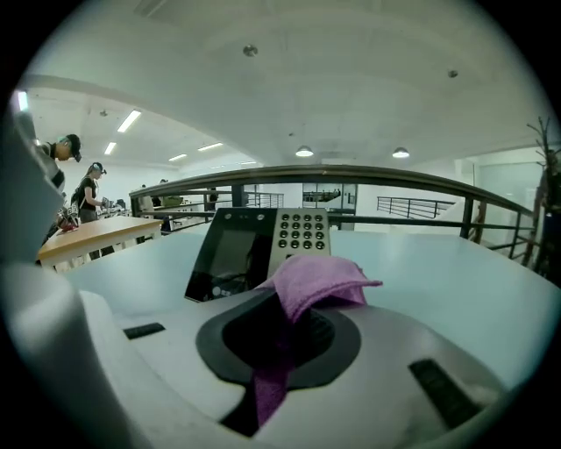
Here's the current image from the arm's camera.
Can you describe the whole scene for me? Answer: This is a fisheye view of a bright indoor space with white walls and ceiling lights. A pale table fills the foreground, with dark metal railings behind it. On the left, people wearing dark headgear are standing near a wooden table.
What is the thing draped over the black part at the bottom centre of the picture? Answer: A purple cloth
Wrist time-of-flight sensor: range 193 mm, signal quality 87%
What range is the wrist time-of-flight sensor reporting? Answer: The wrist time-of-flight sensor is reporting a range of 193 mm.
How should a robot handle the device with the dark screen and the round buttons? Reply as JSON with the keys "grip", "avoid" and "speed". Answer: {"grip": "hold it gently by its outer edges", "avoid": "pressing the buttons or scratching the screen", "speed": "slow"}
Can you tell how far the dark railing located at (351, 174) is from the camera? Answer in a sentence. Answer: I'd say 0.53m.
